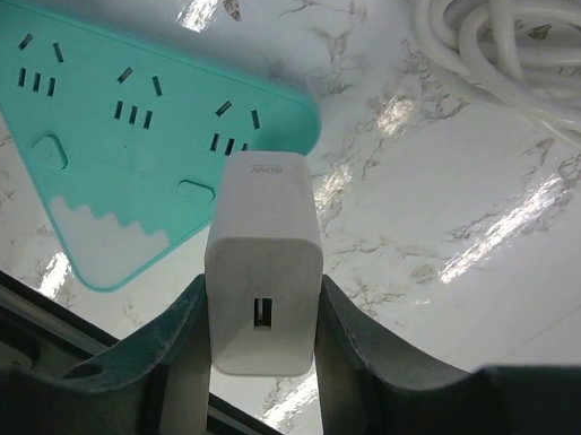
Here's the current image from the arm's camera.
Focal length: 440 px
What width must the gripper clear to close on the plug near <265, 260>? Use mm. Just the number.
31
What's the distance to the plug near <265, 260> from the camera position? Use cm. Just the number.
11.8
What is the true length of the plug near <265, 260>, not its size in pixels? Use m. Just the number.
0.072
